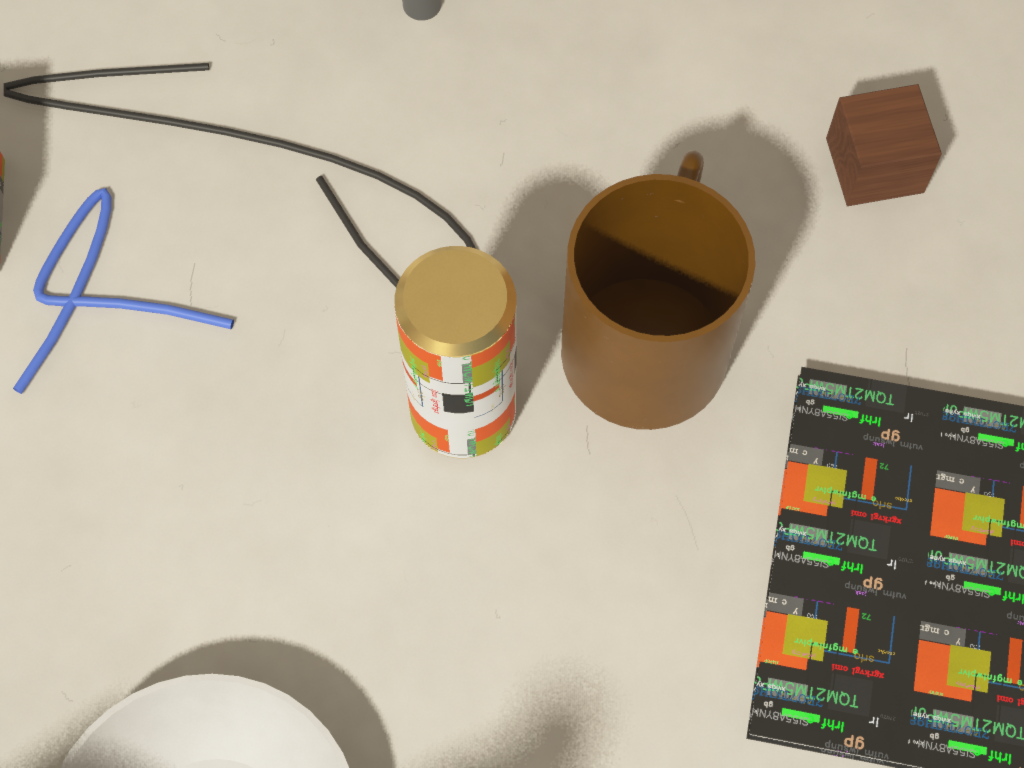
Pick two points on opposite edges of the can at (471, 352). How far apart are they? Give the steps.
Actual size ≈ 5.1 cm
Edges: (401, 352), (515, 352)
Apparent size = 515 - 401 = 114 px
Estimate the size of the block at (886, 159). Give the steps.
Actual size ≈ 5.8 cm
Edges: (874, 91), (893, 198)
Apparent size = √((893 - 874)² + (198 - 91)²) = 109 px
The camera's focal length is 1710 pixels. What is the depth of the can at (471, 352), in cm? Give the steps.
Depth = focal length × actual size / apparent size = 1710 × 5.1 / 114 = 76.5 cm
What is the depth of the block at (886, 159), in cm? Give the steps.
Depth = focal length × actual size / apparent size = 1710 × 5.8 / 109 = 91.0 cm
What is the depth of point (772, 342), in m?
0.876
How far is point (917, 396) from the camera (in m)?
0.851
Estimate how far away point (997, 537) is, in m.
0.823
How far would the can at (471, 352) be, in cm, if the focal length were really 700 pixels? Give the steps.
Depth = focal length × actual size / apparent size = 700 × 5.1 / 114 = 31.3 cm
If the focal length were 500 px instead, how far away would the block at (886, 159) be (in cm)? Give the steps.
Depth = focal length × actual size / apparent size = 500 × 5.8 / 109 = 26.6 cm
